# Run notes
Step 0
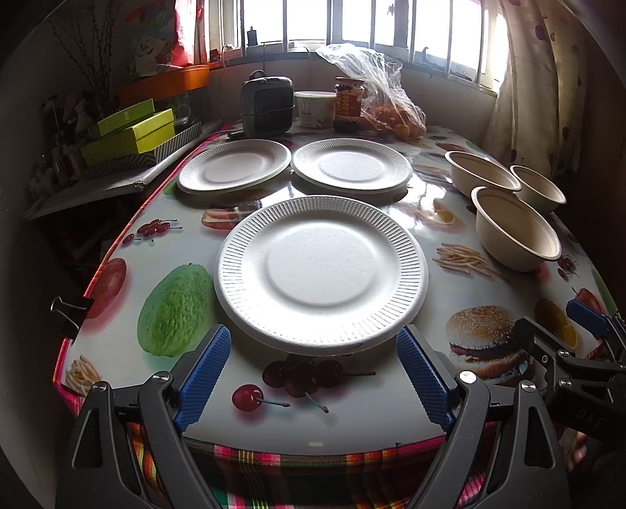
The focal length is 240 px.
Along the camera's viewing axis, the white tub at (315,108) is forty-eight centimetres out.
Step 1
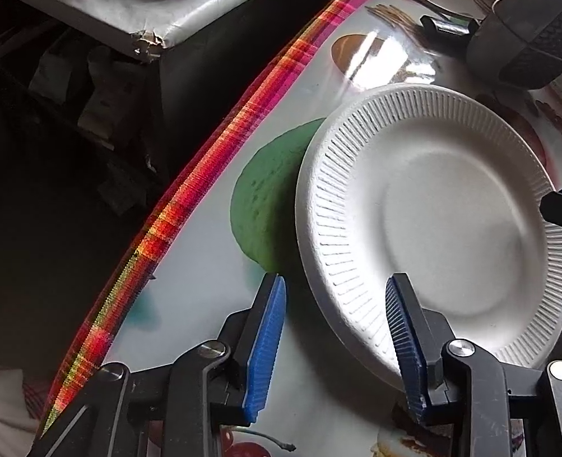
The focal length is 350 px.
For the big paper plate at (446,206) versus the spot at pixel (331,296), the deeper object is the big paper plate at (446,206).
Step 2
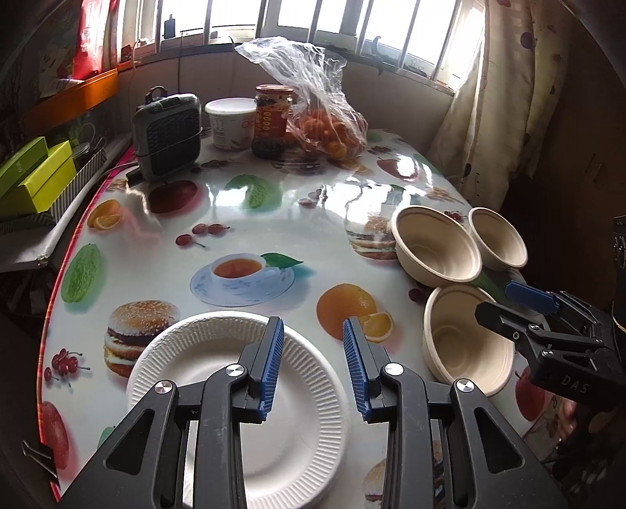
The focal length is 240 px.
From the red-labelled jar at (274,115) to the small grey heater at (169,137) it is eighteen centimetres.
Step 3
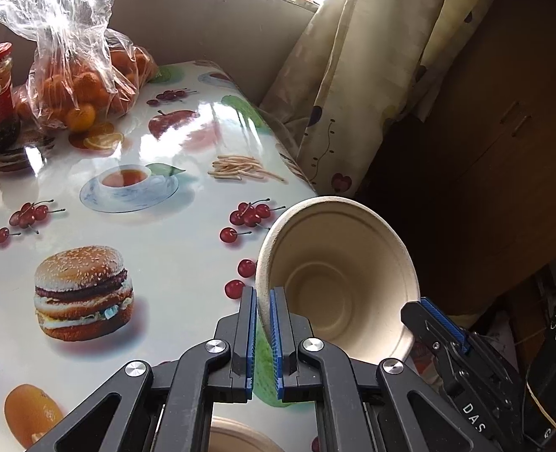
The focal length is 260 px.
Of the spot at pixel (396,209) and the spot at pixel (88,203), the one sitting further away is the spot at pixel (396,209).
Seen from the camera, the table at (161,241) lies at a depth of twenty-two centimetres.
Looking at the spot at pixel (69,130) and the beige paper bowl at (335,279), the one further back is the spot at pixel (69,130).
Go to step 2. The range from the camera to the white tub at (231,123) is thirty-seven centimetres.
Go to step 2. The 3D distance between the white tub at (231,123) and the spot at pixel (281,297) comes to thirty-four centimetres.
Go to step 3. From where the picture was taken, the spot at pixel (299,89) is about fifty-eight centimetres away.
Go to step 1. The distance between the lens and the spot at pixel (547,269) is sixteen centimetres.
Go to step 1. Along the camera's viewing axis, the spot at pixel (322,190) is fifteen centimetres out.
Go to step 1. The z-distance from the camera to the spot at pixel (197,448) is five centimetres.
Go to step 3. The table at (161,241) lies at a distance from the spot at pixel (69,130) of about twenty-two centimetres.
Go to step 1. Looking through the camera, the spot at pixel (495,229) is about seventeen centimetres away.
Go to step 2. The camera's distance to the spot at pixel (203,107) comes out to fifty-one centimetres.
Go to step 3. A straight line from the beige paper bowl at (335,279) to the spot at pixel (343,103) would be thirty-five centimetres long.
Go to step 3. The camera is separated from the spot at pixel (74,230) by nineteen centimetres.
